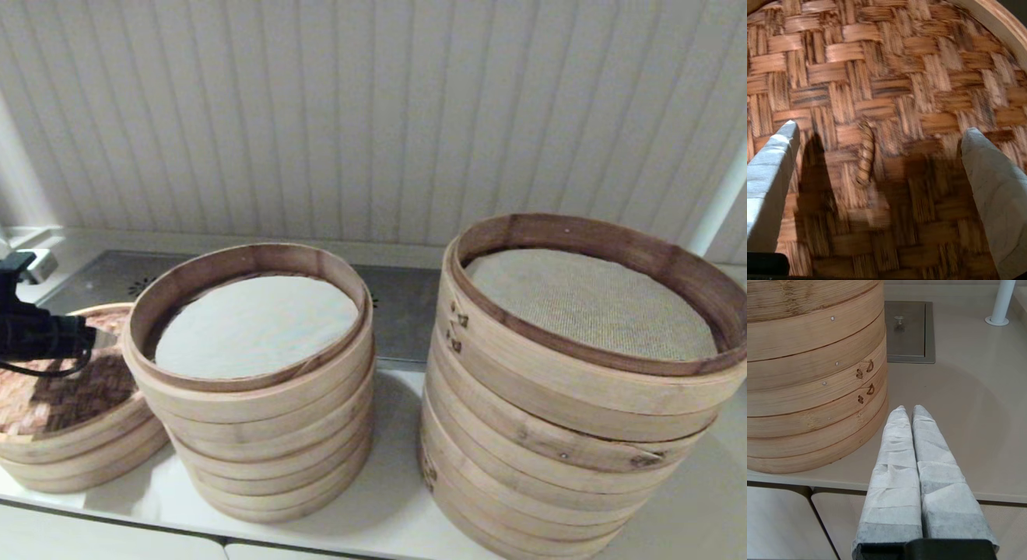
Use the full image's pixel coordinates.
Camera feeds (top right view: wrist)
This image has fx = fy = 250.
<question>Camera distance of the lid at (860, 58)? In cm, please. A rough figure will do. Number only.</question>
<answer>16</answer>
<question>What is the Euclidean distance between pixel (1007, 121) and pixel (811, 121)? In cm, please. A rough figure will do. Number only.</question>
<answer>12</answer>
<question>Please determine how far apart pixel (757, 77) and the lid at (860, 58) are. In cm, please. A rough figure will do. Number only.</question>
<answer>7</answer>
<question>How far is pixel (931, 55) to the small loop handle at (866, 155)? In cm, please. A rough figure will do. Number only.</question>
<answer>8</answer>
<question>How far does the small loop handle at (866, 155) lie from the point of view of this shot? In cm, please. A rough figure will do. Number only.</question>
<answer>15</answer>
